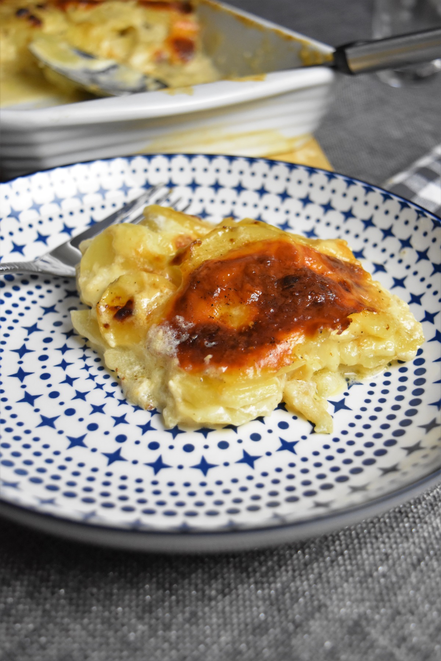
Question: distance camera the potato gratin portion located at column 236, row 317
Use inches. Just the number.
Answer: 14.3

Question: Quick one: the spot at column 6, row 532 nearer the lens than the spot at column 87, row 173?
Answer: yep

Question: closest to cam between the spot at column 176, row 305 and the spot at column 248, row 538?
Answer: spot at column 248, row 538

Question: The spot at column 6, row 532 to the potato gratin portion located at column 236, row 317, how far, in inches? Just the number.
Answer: 4.6

